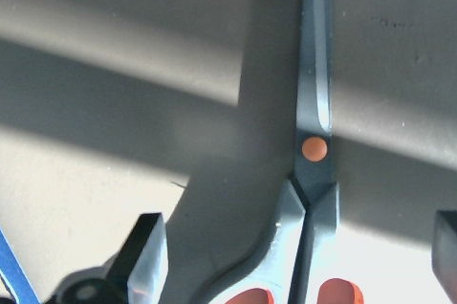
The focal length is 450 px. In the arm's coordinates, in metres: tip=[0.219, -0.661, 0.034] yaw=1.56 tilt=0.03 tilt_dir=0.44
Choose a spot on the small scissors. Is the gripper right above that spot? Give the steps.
Small scissors: pixel (313, 170)
Spot straight below the gripper: (295, 196)
Error right in the picture ≈ 0.008 m
Error up in the picture ≈ 0.009 m
Picture right, in the arm's axes = (cos(yaw), sin(yaw)) = (cos(1.56), sin(1.56)) = (0.011, 1.000)
Picture up, in the arm's axes = (-sin(yaw), cos(yaw)) = (-1.000, 0.011)
Move = error right × picture right + error up × picture up = 0.008 × (0.011, 1.000) + 0.009 × (-1.000, 0.011) = (-0.009, 0.008) m
Goal = tip + move = (0.219, -0.661) + (-0.009, 0.008) = (0.210, -0.653) m
Length of the move = √((-0.009)² + 0.008²) = 0.012 m
Lined up (within 0.02 m)? 0.012 < 0.02, so yes
